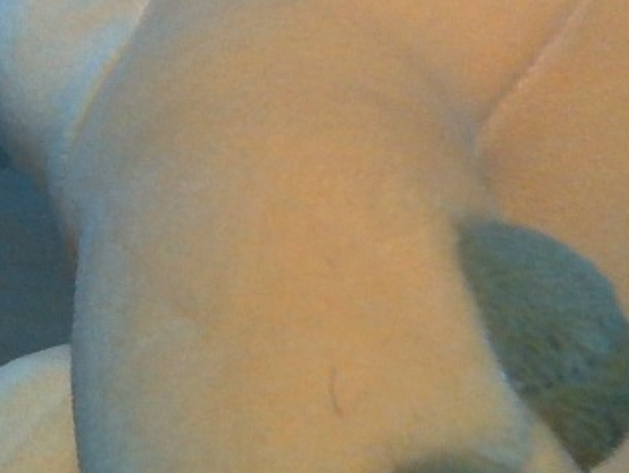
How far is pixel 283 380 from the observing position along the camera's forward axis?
0.231 feet

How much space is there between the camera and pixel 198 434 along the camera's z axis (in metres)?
0.070

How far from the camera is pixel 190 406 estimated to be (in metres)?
0.070

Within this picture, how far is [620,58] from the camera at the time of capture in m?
0.126

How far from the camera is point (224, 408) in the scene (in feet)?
0.229

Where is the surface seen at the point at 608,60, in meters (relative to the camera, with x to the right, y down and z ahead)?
(0.045, -0.027, 0.125)

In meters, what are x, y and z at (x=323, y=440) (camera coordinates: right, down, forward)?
(0.001, 0.017, 0.070)

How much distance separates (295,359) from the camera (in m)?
0.070

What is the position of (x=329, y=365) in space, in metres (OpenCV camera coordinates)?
(0.001, 0.011, 0.071)

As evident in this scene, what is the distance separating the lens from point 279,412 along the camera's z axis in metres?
0.070

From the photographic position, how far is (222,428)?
69mm

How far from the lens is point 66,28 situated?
0.436 feet
